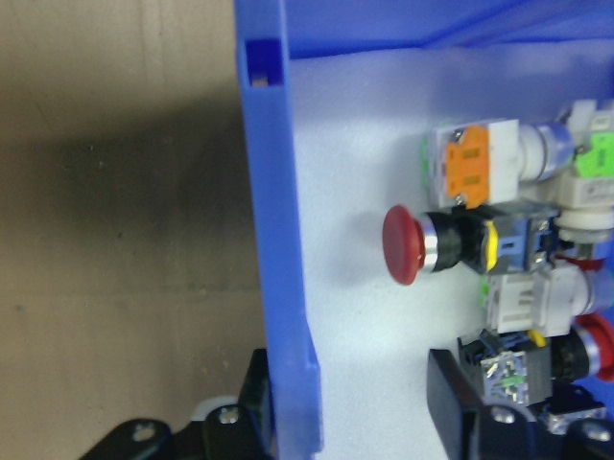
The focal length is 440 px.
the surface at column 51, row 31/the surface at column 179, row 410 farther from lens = The surface at column 179, row 410.
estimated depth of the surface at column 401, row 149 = 241 millimetres.
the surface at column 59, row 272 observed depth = 262 millimetres.
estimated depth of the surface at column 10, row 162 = 246 millimetres.
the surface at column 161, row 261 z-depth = 266 millimetres.
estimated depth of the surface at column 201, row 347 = 281 millimetres.
